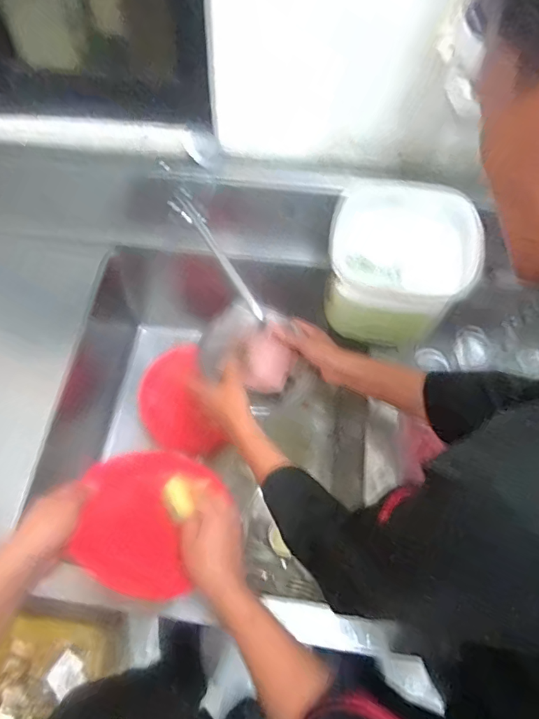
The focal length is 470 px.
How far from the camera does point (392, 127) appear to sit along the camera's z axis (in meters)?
0.83

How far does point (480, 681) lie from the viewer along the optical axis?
1.835ft

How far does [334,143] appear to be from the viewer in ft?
2.81

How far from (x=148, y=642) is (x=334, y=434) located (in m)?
0.81

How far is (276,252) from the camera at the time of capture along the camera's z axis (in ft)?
3.02

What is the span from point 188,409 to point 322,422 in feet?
1.01

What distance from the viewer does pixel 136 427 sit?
109.2 centimetres

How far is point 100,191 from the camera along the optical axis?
3.325 ft

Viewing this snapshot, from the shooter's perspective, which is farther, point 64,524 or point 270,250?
point 270,250

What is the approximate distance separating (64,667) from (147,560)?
863 millimetres

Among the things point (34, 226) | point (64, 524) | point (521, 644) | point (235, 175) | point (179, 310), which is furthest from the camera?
point (179, 310)

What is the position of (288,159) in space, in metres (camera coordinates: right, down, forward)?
(0.030, -0.355, 0.872)

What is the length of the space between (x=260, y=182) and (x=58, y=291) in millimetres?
525

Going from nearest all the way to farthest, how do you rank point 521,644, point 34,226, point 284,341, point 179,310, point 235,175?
point 521,644 → point 284,341 → point 235,175 → point 34,226 → point 179,310

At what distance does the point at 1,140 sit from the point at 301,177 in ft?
1.91

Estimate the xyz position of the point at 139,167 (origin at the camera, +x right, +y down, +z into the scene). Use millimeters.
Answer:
(-275, -400, 999)

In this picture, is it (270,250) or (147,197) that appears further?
(147,197)

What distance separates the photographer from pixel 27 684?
3.648 ft

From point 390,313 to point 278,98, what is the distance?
39.7 centimetres

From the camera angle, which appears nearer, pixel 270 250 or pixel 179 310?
pixel 270 250

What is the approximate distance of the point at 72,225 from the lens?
40.59 inches

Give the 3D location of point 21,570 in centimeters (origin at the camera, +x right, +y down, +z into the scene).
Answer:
(-25.2, 21.4, 43.9)

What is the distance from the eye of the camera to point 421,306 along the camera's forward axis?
79.5 centimetres
